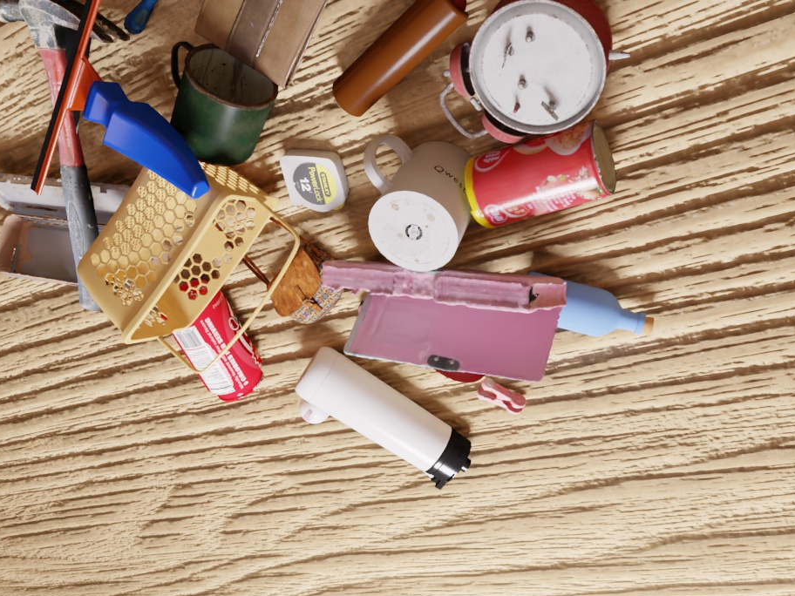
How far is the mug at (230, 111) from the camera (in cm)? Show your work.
Edge pixels: (214, 45), (214, 163)
Actual size ≈ 11.1 cm
Size in pixels = 163 - 45 = 118 px
Focal length ≈ 800 px
Distance = focal length * actual size / size in pixels = 800 * 11.1 / 118 = 75.3 cm
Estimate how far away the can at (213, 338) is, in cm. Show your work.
Edge pixels: (198, 315), (249, 393)
Actual size ≈ 11.2 cm
Size in pixels = sqrt((249 - 198)^2 + (393 - 315)^2) = 93 px
Distance = focal length * actual size / size in pixels = 800 * 11.2 / 93 = 96.3 cm
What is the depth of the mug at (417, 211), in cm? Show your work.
Edge pixels: (425, 142), (425, 271)
Actual size ≈ 11.9 cm
Size in pixels = 271 - 142 = 129 px
Distance = focal length * actual size / size in pixels = 800 * 11.9 / 129 = 73.8 cm
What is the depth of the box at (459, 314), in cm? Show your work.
Edge pixels: (321, 282), (566, 302)
Actual size ≈ 24.1 cm
Size in pixels = sqrt((566 - 321)^2 + (302 - 282)^2) = 246 px
Distance = focal length * actual size / size in pixels = 800 * 24.1 / 246 = 78.4 cm
